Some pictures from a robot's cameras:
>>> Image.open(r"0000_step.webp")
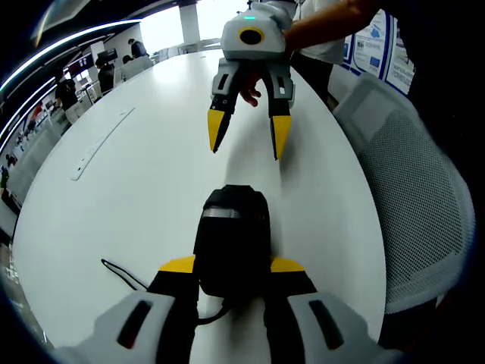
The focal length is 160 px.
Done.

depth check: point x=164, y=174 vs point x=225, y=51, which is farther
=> Point x=164, y=174
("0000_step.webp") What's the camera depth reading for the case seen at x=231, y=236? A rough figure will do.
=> About 8cm
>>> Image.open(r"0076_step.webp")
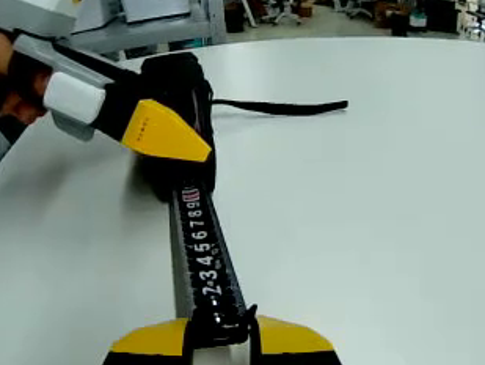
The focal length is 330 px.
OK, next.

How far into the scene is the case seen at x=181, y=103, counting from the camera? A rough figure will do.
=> About 21cm
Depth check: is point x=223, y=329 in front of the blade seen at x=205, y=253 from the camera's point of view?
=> Yes
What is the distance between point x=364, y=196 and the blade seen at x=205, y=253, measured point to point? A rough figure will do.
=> About 12cm
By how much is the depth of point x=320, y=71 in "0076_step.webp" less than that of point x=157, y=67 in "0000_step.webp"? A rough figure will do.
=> 52cm
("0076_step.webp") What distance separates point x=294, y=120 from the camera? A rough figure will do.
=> About 31cm
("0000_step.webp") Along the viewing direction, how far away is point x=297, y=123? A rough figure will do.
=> About 29cm
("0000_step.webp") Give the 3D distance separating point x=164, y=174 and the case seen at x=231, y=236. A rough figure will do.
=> About 18cm
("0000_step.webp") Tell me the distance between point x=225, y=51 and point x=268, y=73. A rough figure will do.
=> About 6cm
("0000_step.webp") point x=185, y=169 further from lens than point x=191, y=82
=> No
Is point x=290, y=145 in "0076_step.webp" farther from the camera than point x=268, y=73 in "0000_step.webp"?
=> Yes
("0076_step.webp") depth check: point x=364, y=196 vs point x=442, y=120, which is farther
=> Point x=442, y=120
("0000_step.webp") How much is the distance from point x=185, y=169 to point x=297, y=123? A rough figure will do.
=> About 23cm
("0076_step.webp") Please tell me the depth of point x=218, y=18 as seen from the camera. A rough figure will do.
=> About 93cm
